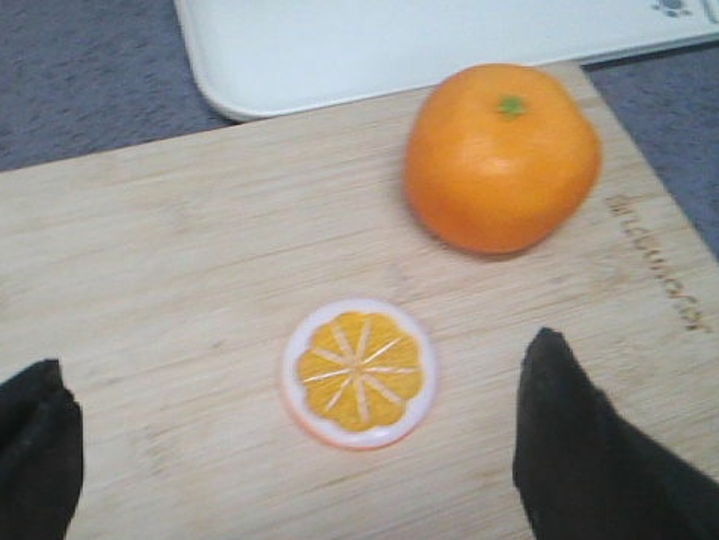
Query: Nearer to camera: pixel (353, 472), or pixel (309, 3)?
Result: pixel (353, 472)
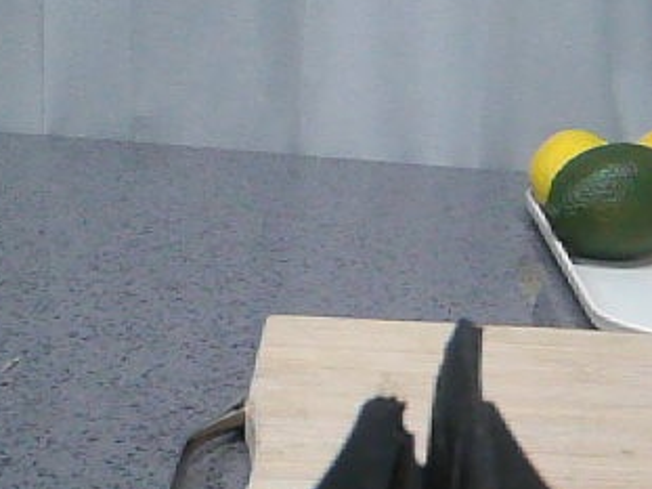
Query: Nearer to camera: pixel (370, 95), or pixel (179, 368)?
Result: pixel (179, 368)
